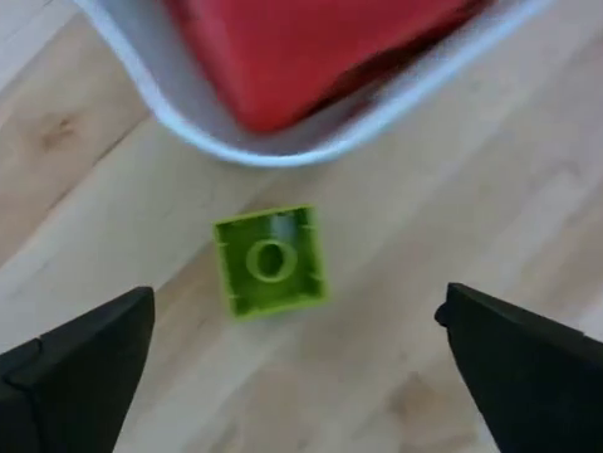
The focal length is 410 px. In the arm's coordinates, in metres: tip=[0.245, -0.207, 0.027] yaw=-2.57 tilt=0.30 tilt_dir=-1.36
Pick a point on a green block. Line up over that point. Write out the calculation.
Green block: at (270, 256)
Spot straight below the gripper: (285, 284)
Gap right in the image ~ -0.005 m
Gap up in the image ~ 0.009 m
Image right, in the arm's axes = (cos(yaw), sin(yaw)) = (cos(-2.57), sin(-2.57)) = (-0.841, -0.541)
Image up, in the arm's axes = (-sin(yaw), cos(yaw)) = (0.541, -0.841)
Move = gap right * image right + gap up * image up = -0.005 * (-0.841, -0.541) + 0.009 * (0.541, -0.841) = (0.009, -0.005) m
Target = tip + move = (0.245, -0.207) + (0.009, -0.005) = (0.254, -0.212) m
Distance to move = sqrt(0.009**2 + (-0.005)**2) = 0.010 m
Lined up before moving (within 0.02 m)? 0.010 < 0.02, so yes
